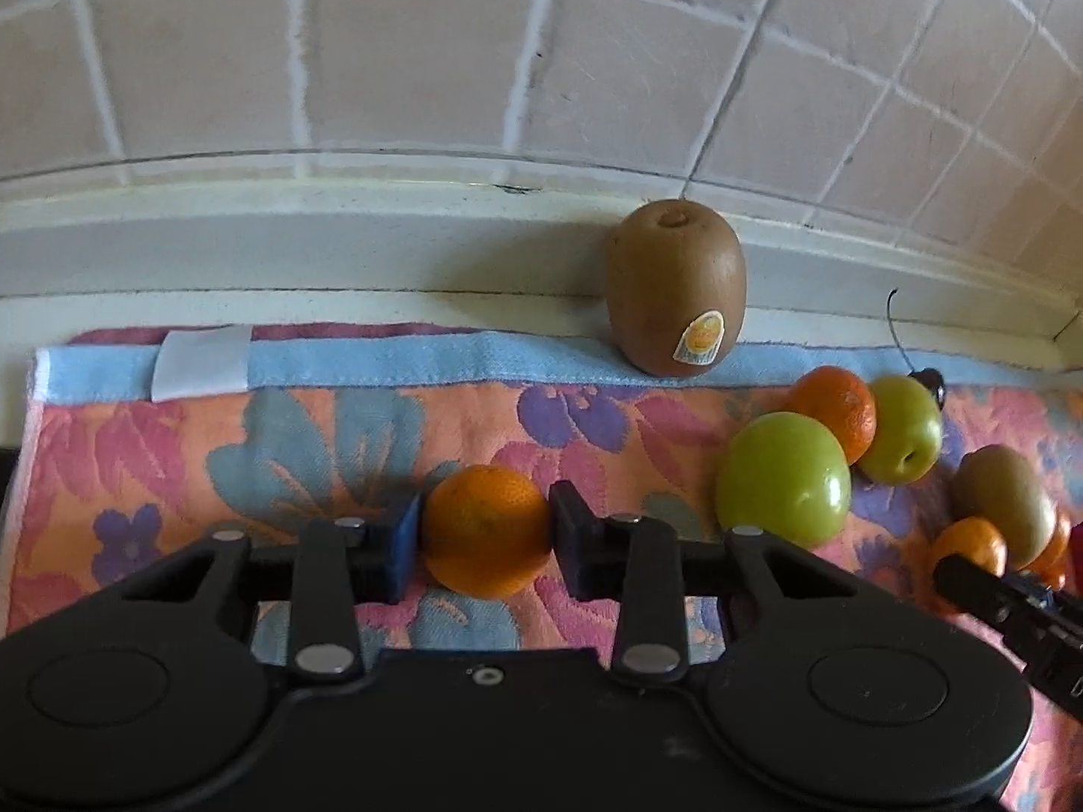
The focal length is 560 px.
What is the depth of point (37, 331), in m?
0.186
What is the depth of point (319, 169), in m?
0.191
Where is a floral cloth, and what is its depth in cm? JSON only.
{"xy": [116, 486], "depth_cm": 14.2}
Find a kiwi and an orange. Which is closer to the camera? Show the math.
Kiwi: pixel (677, 266), depth ≈ 17.6 cm
Orange: pixel (486, 523), depth ≈ 13.0 cm
Comparison: 13.0 < 17.6
Answer: orange
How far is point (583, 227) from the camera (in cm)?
21.1
